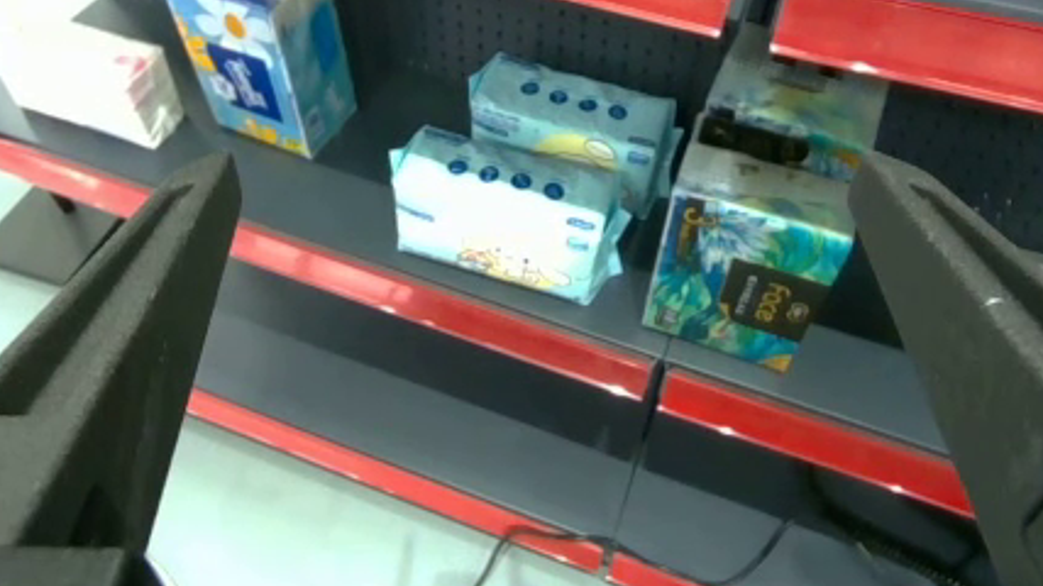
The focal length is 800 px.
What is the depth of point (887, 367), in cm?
70.0
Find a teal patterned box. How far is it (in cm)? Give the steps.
Pixel: (760, 225)
Edge pixels: (669, 216), (835, 274)
Span in the image = sqrt((835 - 669)^2 + (274 - 216)^2) = 176 px
Physical span: about 12.6 cm
Depth = focal length * physical span / span in the image = 800 * 12.6 / 176 = 57.3 cm
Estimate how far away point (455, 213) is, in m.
0.711
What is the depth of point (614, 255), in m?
0.722
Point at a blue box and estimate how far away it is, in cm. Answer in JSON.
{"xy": [255, 15], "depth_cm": 72.9}
